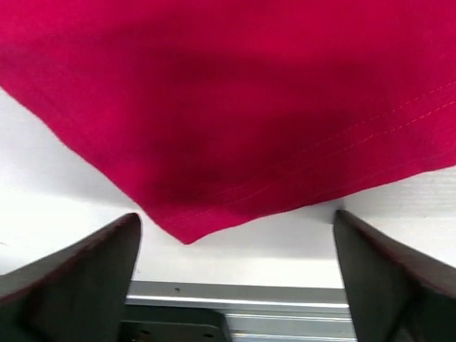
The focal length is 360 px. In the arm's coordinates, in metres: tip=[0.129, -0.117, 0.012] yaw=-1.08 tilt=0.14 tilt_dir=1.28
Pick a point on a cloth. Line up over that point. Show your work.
Cloth: pixel (244, 77)
Spot straight below the gripper: (238, 210)
Error right in the picture: about 0.003 m
Error up in the picture: about 0.062 m
Picture right, in the arm's axes = (cos(yaw), sin(yaw)) = (cos(-1.08), sin(-1.08)) = (0.471, -0.882)
Picture up, in the arm's axes = (-sin(yaw), cos(yaw)) = (0.882, 0.471)
Move = error right * picture right + error up * picture up = 0.003 * (0.471, -0.882) + 0.062 * (0.882, 0.471) = (0.056, 0.027) m
New position = tip + move = (0.129, -0.117) + (0.056, 0.027) = (0.185, -0.090) m
Distance to move = sqrt(0.056^2 + 0.027^2) = 0.062 m
Lined up already (within 0.02 m)? 0.062 >= 0.02, so no
